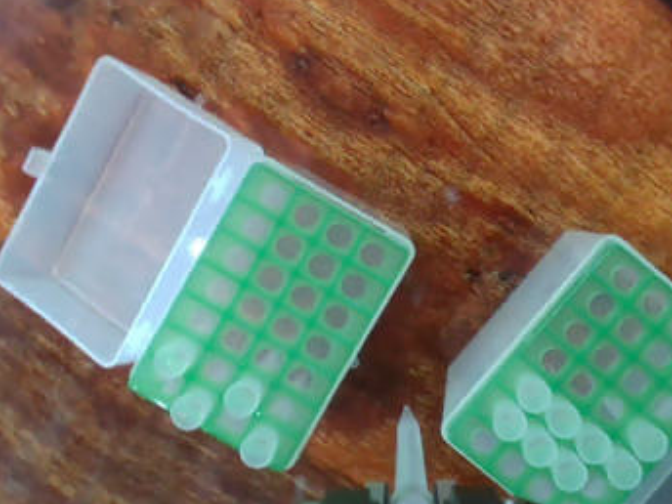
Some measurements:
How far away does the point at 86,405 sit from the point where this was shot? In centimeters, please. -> 55.9 centimeters
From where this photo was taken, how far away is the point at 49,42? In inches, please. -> 21.3 inches
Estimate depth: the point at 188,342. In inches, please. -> 16.1 inches
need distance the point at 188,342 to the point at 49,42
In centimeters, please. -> 23.4 centimeters
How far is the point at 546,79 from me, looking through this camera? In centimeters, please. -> 51.3 centimeters
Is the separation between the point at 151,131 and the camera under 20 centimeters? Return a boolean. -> False
